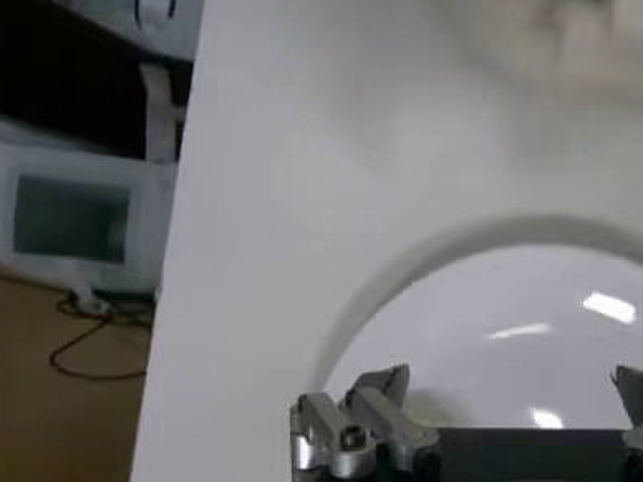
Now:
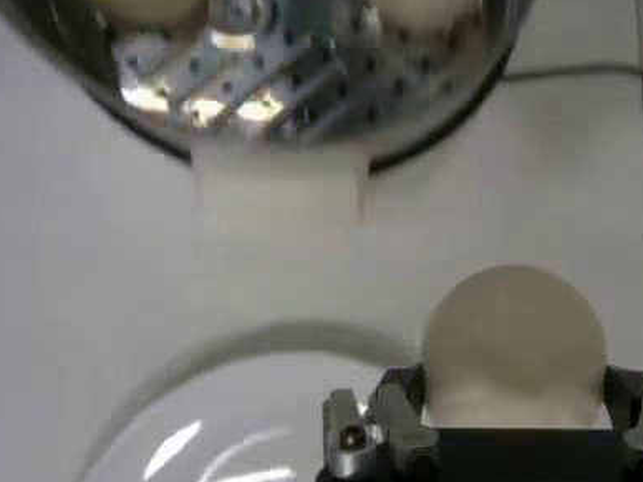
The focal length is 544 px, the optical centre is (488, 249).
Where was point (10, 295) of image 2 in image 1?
[265, 152]
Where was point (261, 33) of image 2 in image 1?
out of view
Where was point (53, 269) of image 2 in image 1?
[308, 128]
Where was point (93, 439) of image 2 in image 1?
[339, 320]
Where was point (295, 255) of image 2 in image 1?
[564, 143]
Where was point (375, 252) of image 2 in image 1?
out of view
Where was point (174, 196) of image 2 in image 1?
[437, 60]
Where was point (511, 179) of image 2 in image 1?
out of view
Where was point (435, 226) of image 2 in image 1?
out of view
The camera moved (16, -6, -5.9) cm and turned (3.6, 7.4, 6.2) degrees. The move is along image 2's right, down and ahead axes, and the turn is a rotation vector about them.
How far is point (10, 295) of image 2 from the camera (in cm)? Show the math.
In image 1: (265, 152)
Lens distortion: small
With the camera's turn undone = (265, 152) rotated by (-3.6, -7.4, -6.2) degrees = (172, 212)
Shift in x = 172 − 10 = 162 px
Pixels from centre = 172 − 488 = -316 px
Depth = (focal length × move right − pixels from centre × move ahead) / shift = (544 × 16 − (-316) × (-5.9)) / 162 = (8704 − 1864.4) / 162 = 6839.6 / 162 = 42.2 cm
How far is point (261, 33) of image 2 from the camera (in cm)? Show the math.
In image 1: out of view, so can't triangulate
Depth ≈ 33.9 cm
